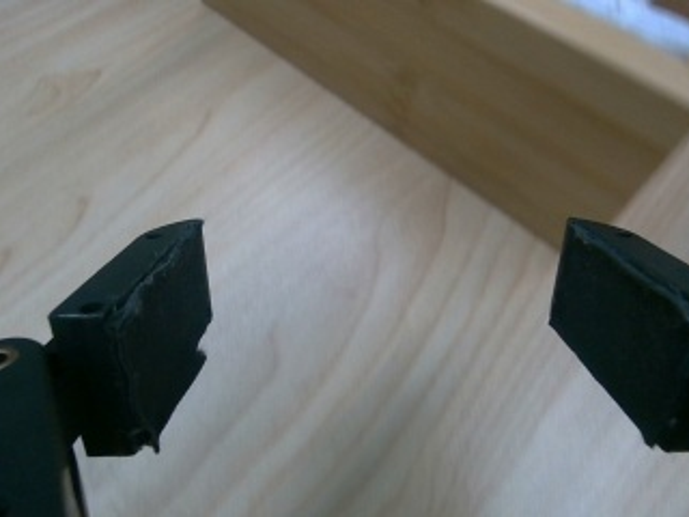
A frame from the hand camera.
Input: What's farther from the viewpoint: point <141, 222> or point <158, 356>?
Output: point <141, 222>
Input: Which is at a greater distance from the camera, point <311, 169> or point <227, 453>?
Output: point <311, 169>
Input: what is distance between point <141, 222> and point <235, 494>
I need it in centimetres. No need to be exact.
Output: 11
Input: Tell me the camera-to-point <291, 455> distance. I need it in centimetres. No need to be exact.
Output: 14
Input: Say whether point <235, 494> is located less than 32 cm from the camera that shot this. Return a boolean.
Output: true
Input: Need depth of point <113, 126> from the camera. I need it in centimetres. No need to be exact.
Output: 21
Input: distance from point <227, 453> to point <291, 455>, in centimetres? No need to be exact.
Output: 2
